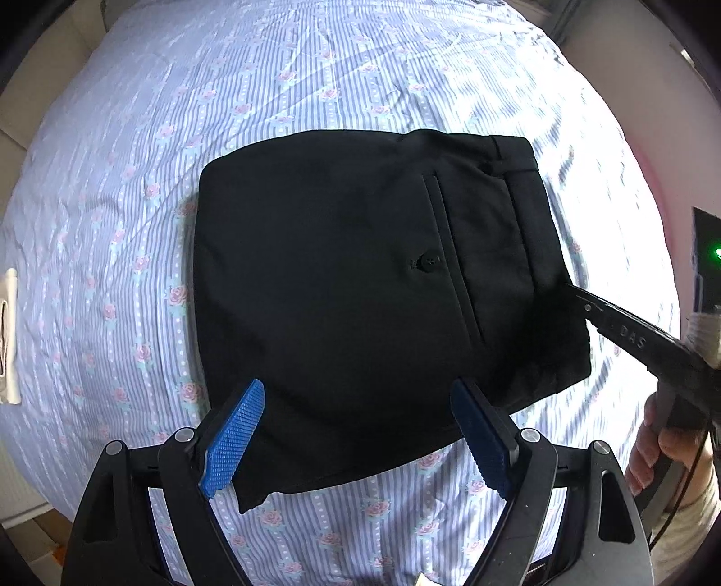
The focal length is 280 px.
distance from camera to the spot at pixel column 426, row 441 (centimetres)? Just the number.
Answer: 18.7
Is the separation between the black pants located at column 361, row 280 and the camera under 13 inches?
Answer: yes
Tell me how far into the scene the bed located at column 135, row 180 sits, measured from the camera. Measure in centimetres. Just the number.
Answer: 21.0
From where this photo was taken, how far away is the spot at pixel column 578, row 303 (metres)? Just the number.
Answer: 0.162
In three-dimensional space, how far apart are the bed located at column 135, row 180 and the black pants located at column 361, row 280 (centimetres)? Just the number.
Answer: 27.5
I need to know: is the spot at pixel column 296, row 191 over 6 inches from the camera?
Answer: yes
